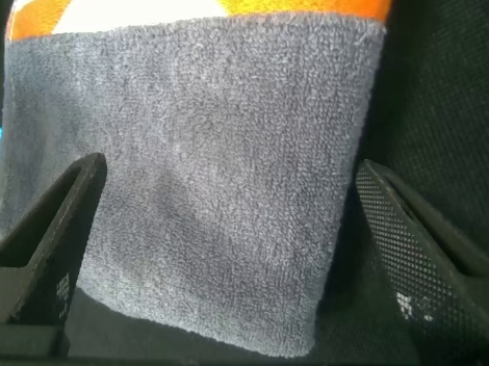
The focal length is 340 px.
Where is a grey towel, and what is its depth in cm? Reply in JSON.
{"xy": [216, 102], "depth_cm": 12.4}
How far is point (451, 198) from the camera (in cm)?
12.9
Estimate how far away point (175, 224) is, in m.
0.143
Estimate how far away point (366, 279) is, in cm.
14.9
